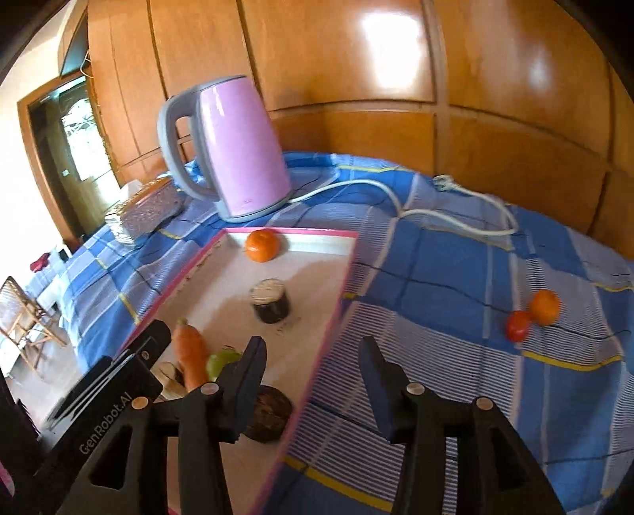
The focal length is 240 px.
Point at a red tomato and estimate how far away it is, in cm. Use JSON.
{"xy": [518, 324], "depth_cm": 15.8}
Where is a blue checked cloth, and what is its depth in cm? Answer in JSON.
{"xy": [434, 294], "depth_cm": 22.5}
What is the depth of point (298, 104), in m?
0.423
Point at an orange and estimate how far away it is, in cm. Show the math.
Location: (262, 244)
Edge pixels: (245, 245), (279, 245)
Apparent size = 279 - 245 = 34 px
True size ≈ 4.1 cm
Depth = focal length * true size / apparent size = 240 * 4.1 / 34 = 28.9 cm
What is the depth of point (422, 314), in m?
0.210
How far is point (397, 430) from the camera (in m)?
0.062
